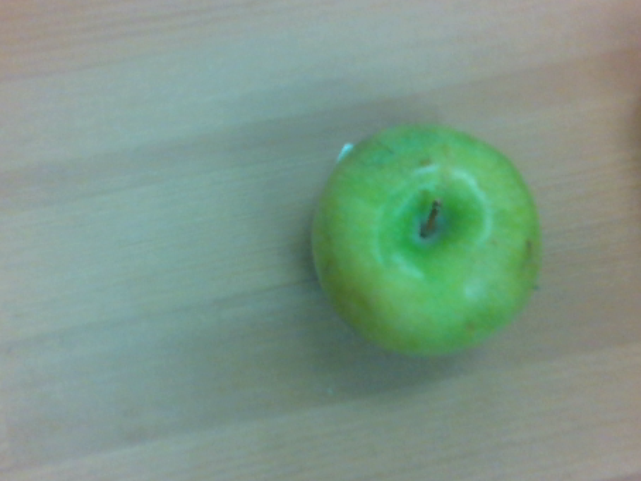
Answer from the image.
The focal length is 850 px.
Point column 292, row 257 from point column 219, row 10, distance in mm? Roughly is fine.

Best guess: 84 mm.

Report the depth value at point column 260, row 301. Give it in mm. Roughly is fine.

That's 274 mm.

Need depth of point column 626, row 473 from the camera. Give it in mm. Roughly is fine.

Roughly 288 mm from the viewpoint.

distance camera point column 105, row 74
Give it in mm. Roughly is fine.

That's 272 mm.

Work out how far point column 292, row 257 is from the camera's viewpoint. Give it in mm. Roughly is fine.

Looks like 277 mm.

